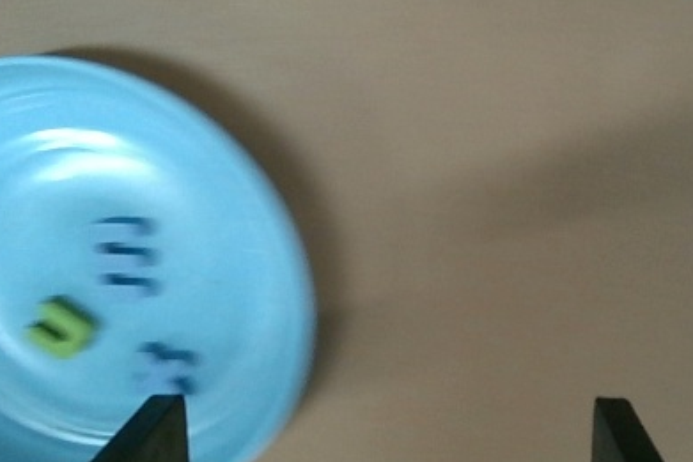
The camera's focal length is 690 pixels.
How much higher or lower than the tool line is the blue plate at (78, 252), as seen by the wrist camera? Move 1.8 cm up.
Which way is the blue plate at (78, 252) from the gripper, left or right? Hmm, left.
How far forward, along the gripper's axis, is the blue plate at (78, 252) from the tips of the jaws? Around 13.1 cm forward.
